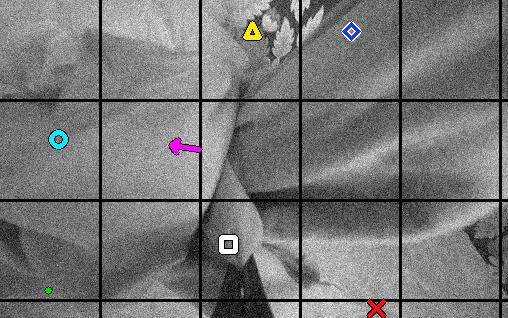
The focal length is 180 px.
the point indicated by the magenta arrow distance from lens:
7.6 cm
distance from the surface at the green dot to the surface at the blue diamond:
25.5 cm
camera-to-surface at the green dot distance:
14.3 cm
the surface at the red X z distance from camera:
25.6 cm
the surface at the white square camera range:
8.1 cm
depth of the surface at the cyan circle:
6.9 cm
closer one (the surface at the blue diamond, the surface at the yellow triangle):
The surface at the blue diamond
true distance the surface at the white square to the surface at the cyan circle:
7.9 cm
